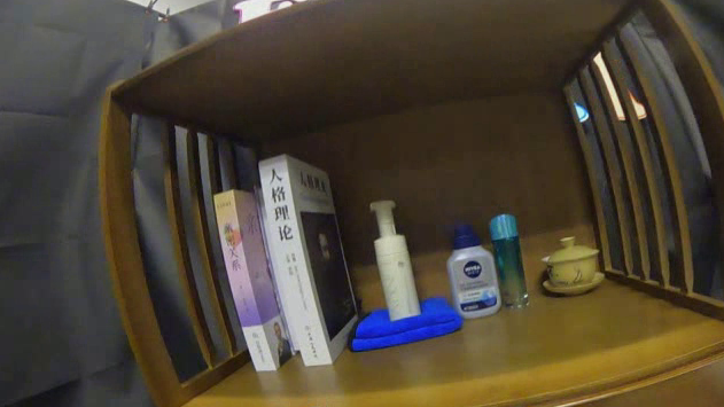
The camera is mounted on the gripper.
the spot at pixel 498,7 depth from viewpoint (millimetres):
313
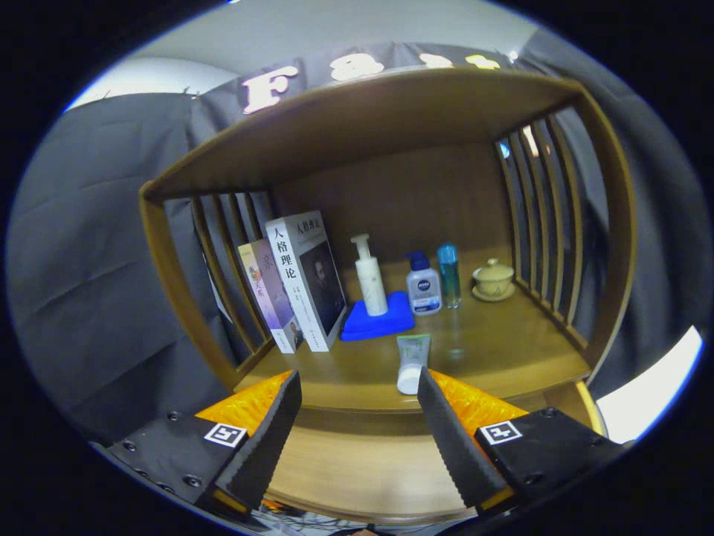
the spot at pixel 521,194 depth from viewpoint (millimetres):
351
